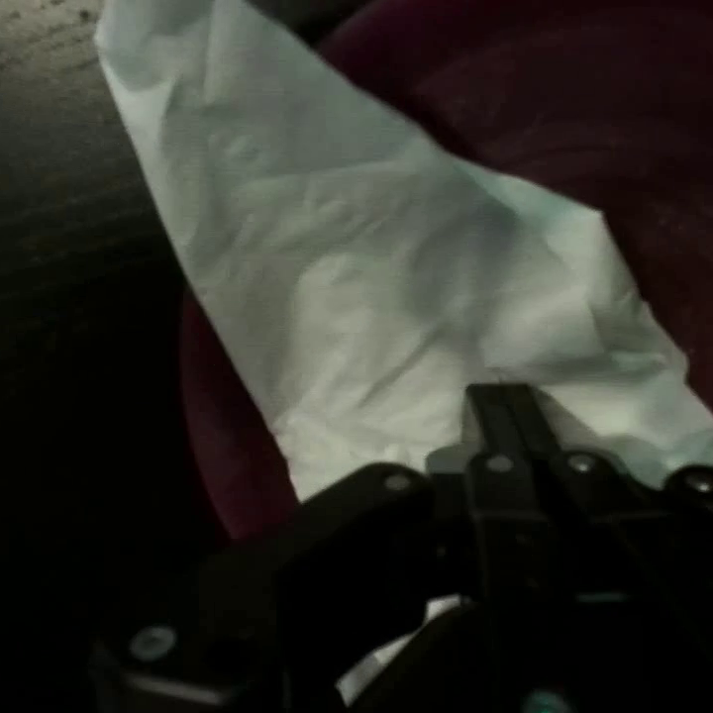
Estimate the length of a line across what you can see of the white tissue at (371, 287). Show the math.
Real size ~ 8.0 cm
Edges: (238, 375), (532, 183)
Size in pixels = sqrt((532 - 238)**2 + (375 - 183)**2) = 351 px
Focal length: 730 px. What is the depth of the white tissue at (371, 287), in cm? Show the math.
Depth = focal length * real size / size in pixels = 730 * 8.0 / 351 = 16.6 cm
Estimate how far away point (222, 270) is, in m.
0.165
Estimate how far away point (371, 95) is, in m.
0.159
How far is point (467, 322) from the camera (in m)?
0.166
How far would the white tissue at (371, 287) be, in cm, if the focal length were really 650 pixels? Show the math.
Depth = focal length * real size / size in pixels = 650 * 8.0 / 351 = 14.8 cm
